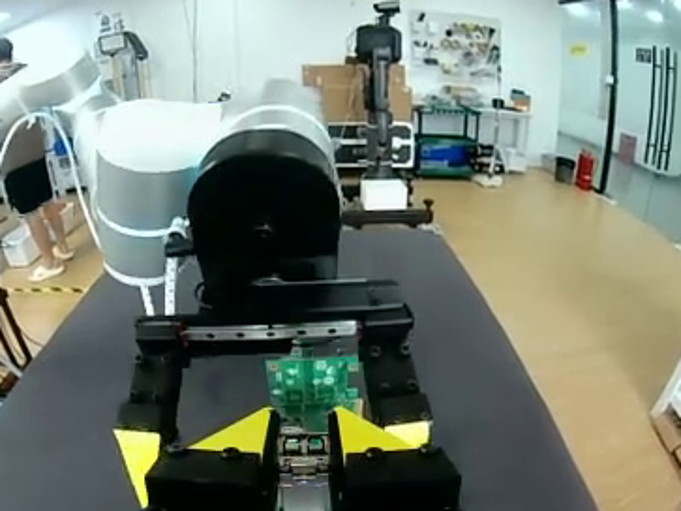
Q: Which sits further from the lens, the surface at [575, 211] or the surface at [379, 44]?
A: The surface at [575, 211]
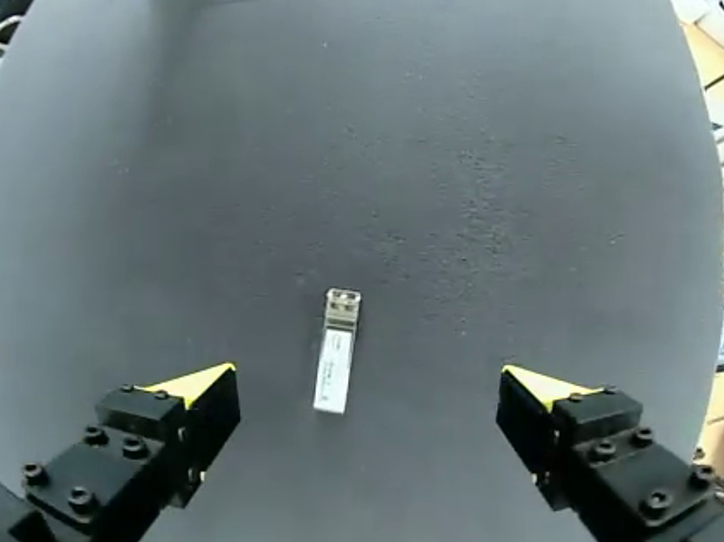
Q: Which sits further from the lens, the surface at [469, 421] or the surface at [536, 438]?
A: The surface at [469, 421]
